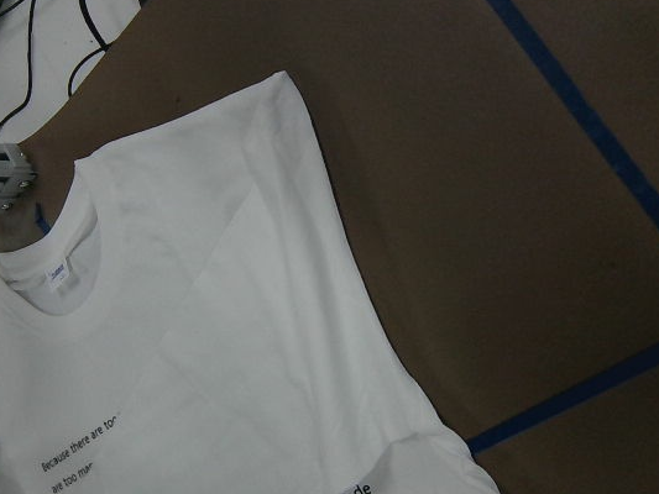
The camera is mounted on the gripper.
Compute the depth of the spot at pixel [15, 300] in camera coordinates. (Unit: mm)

541

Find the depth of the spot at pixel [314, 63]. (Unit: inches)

15.3

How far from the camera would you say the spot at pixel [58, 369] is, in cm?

52.3

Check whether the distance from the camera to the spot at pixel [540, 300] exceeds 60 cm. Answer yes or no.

no

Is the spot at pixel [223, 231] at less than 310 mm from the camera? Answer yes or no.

no

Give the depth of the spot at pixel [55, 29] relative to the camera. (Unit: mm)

636

